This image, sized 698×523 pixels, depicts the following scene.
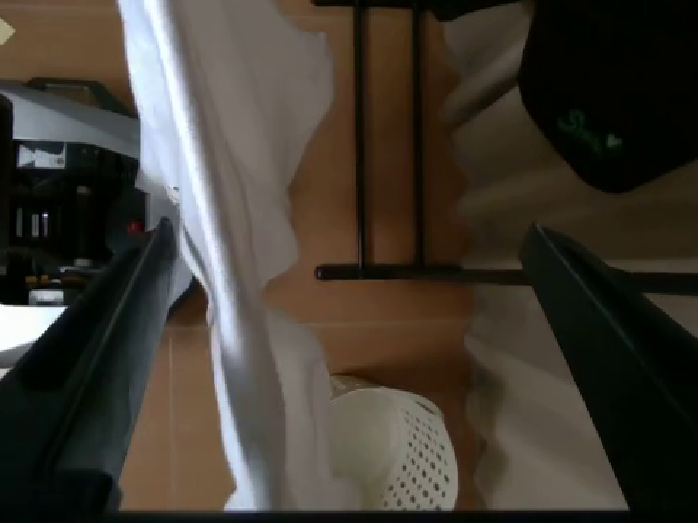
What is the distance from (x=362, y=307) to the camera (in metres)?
1.28

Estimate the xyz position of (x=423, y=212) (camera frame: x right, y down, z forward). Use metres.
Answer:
(0.201, -0.130, 1.293)

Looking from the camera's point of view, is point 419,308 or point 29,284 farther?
point 419,308

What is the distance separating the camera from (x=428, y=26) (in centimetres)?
129.2

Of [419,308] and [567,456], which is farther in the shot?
[419,308]

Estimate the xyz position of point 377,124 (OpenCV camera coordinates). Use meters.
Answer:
(0.076, -0.367, 1.276)

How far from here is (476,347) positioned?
131.0 cm

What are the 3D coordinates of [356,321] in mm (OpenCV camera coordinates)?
(21, 163, 1277)

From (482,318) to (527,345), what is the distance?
0.692 ft

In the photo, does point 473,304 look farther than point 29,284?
Yes

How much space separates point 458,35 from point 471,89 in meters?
0.15

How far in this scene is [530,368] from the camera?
106.2cm

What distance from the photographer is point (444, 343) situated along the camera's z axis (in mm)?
1332

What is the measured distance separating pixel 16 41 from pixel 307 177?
762mm

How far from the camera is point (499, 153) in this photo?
3.908 ft

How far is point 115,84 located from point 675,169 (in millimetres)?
1128

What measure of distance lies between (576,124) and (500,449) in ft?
2.78

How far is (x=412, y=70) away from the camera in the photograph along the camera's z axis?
51.03 inches

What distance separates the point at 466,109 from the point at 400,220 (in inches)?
13.33

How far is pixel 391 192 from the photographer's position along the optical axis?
4.234 ft

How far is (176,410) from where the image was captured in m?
1.21
